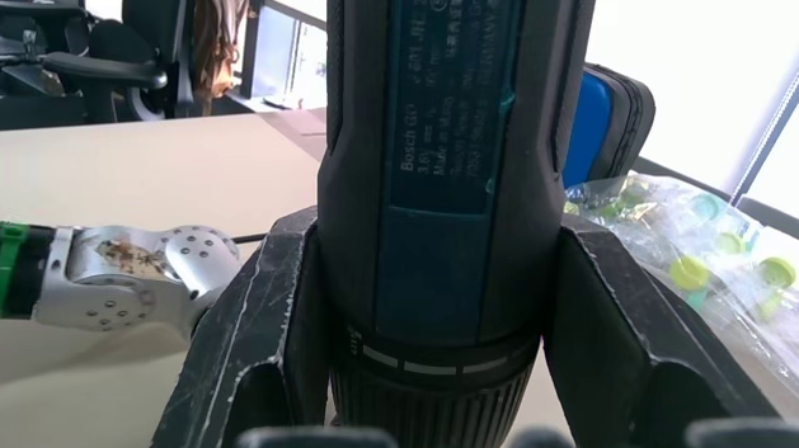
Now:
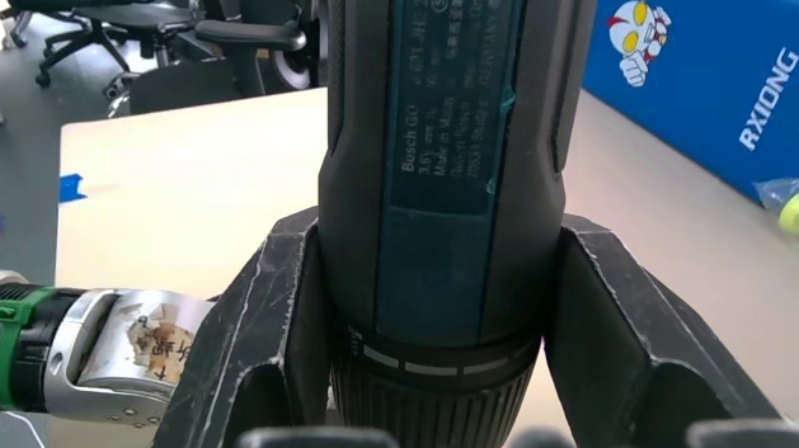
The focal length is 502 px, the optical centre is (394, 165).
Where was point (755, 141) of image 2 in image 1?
hidden
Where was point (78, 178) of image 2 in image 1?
out of view
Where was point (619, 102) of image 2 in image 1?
hidden
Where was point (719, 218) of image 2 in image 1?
hidden
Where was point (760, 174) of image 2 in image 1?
hidden
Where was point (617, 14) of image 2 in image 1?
hidden
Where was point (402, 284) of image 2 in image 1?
on the gripper
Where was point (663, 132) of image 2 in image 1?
hidden
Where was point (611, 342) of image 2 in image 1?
on the gripper
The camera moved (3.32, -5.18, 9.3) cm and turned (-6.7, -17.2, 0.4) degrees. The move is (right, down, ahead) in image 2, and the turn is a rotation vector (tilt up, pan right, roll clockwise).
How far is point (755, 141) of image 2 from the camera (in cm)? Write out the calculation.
Same point in image 1: hidden, so can't triangulate
Depth ≈ 48.0 cm
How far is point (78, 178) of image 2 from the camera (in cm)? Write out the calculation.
Same point in image 1: out of view, so can't triangulate
Depth ≈ 45.1 cm
